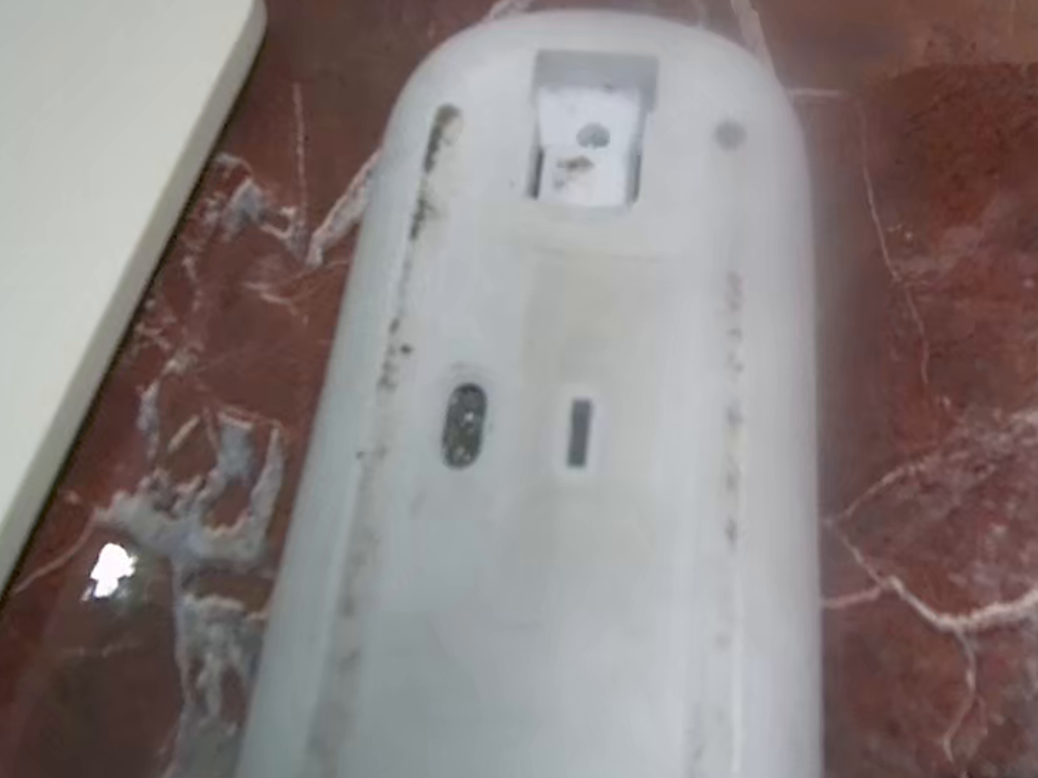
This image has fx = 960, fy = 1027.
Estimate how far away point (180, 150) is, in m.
0.13
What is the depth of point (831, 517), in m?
0.11
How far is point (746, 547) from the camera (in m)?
0.09
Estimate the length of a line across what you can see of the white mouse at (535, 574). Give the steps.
True span ~ 5.2 cm
Edges: (280, 574), (817, 574)
Apparent span = 817 - 280 = 537 px
